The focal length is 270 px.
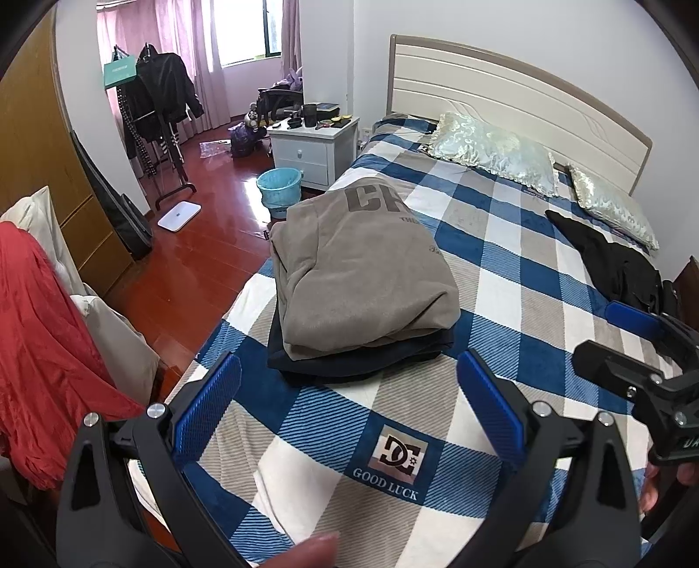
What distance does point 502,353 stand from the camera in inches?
21.27

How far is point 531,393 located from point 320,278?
0.534 meters

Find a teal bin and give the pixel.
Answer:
[279, 186]

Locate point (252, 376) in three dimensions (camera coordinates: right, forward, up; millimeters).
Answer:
(-190, 482, -189)

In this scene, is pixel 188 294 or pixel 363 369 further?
pixel 188 294

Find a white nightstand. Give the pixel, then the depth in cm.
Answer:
(313, 148), 147.6 cm

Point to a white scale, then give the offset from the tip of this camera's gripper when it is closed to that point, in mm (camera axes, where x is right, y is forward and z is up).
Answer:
(179, 216), offset (-1258, 1532, 516)

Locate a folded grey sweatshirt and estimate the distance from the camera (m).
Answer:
(358,271), 0.358 m

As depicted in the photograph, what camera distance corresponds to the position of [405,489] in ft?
1.189

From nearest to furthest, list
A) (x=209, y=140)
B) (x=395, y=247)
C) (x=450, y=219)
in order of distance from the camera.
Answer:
1. (x=395, y=247)
2. (x=450, y=219)
3. (x=209, y=140)

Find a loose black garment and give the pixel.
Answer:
[612,258]

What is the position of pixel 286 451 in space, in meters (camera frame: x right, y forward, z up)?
(-0.110, 0.396, -0.302)

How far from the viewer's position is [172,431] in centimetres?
6.3

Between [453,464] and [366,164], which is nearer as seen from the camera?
[453,464]

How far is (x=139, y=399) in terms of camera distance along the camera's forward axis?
71.2 centimetres

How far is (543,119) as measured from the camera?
1015 mm

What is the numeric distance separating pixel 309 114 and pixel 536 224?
4.428 ft

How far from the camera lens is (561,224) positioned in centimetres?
83.3

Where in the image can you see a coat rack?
(161,125)

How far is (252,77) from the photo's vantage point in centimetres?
262.3

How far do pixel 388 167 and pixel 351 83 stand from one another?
932 millimetres

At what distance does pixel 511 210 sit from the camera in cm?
92.6

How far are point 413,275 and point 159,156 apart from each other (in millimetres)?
3351
